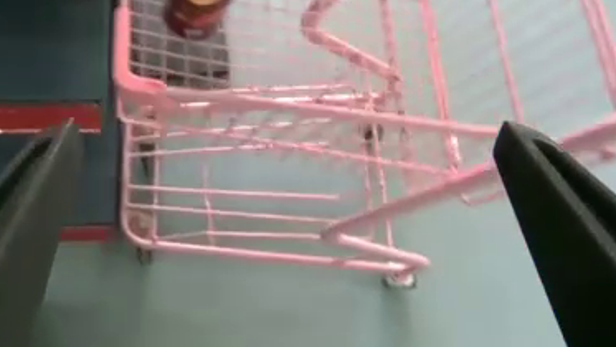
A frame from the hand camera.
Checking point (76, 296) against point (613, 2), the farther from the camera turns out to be point (613, 2).
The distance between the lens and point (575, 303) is 3.9 inches.
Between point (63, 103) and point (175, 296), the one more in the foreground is point (63, 103).
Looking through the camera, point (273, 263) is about 45.9 inches away.
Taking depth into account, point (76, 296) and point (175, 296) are 7.5 inches apart.
